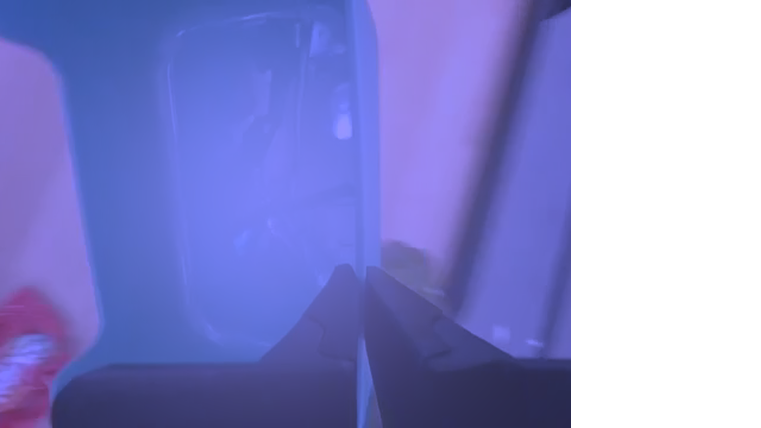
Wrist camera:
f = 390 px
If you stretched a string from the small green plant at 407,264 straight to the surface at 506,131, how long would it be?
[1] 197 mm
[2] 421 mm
1
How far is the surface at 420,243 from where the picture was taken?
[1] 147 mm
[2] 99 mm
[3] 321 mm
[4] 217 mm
3
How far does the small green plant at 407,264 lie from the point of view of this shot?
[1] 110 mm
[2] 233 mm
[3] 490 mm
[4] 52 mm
2
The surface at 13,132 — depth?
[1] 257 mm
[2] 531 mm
1
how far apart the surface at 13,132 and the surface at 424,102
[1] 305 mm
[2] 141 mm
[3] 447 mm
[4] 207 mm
1
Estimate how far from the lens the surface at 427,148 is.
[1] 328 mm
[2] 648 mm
1
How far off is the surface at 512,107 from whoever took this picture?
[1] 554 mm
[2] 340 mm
2
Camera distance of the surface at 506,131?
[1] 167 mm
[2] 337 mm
2
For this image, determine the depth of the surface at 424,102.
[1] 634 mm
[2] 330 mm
2
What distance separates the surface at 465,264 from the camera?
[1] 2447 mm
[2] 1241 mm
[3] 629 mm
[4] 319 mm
4
